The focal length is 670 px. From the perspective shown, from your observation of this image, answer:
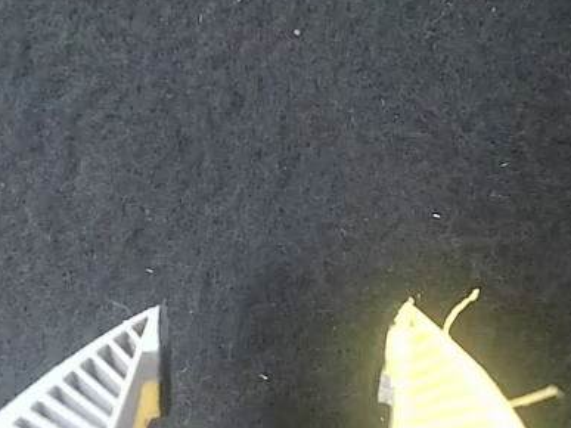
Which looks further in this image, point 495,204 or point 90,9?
point 90,9

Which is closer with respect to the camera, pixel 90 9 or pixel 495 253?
pixel 495 253

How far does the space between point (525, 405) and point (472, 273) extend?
0.093ft

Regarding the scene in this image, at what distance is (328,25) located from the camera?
0.548ft

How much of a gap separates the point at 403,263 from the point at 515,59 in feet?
0.179

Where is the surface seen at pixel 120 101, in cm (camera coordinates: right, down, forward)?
(-4.1, -2.8, 16.6)

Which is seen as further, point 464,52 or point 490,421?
point 464,52

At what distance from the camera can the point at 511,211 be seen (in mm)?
151

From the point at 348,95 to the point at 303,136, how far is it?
15 millimetres

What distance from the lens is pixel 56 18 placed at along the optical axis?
17.4cm

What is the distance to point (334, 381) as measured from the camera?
0.144 meters

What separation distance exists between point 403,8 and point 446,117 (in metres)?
0.030

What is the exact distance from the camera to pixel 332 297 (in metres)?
0.149

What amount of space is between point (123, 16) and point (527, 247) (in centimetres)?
11.3

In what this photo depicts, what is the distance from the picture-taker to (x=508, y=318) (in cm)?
14.4

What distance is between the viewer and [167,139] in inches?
6.40

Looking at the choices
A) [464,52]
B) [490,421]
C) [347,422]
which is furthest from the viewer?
[464,52]

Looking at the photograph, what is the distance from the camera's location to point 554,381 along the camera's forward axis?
140 mm

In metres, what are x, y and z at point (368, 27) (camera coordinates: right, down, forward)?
(0.020, -0.045, 0.166)

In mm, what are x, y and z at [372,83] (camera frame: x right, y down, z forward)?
(20, -31, 162)

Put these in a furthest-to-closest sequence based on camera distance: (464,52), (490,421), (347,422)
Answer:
(464,52) → (347,422) → (490,421)

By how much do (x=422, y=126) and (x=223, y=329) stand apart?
65 mm

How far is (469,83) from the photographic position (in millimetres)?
160
